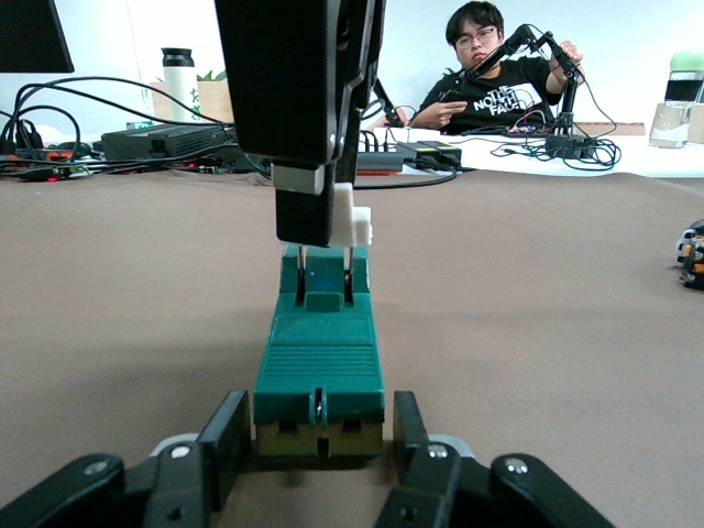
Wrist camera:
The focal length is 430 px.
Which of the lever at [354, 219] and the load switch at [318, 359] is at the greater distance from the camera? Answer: lever
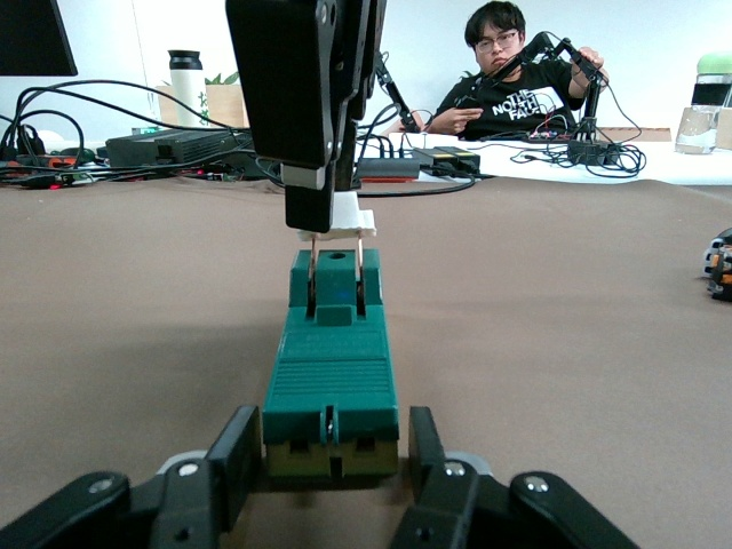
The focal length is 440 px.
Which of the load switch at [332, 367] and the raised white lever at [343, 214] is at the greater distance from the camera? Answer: raised white lever
